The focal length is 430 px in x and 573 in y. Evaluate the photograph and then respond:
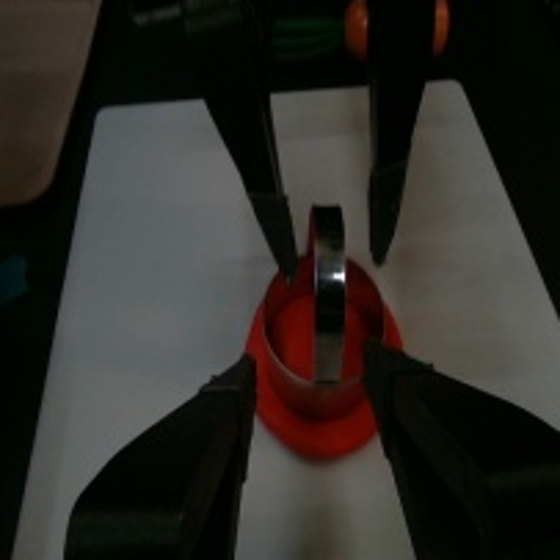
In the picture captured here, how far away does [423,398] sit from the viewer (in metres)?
0.10

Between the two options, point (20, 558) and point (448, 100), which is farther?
point (448, 100)

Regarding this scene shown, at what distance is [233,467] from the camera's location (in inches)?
4.55

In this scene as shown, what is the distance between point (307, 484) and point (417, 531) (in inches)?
3.55

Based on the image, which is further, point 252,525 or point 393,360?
point 252,525

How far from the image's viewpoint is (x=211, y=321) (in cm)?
23.0

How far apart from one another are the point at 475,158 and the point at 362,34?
0.11 m

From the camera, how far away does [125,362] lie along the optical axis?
219mm

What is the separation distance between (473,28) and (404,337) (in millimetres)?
257

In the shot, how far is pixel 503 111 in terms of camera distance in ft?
1.03

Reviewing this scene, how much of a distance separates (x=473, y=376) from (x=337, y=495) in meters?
0.08

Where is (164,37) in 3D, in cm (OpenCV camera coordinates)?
(-9.4, -14.8, 35.9)

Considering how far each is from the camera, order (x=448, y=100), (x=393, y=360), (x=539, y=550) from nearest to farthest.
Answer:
(x=539, y=550)
(x=393, y=360)
(x=448, y=100)

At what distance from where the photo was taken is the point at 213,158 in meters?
0.29

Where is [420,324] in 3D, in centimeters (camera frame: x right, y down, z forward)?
(7.5, 1.8, 22.7)

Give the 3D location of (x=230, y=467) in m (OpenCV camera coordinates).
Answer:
(-0.013, 0.037, 0.114)

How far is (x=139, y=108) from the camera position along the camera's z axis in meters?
0.31

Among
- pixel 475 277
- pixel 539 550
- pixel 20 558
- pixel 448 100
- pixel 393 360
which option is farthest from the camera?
pixel 448 100

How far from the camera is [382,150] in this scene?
16.2 centimetres

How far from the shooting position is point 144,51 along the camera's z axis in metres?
0.35

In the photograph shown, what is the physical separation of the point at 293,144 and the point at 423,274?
11.1cm

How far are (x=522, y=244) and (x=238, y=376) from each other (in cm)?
20.8

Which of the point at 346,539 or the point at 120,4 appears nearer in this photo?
the point at 346,539
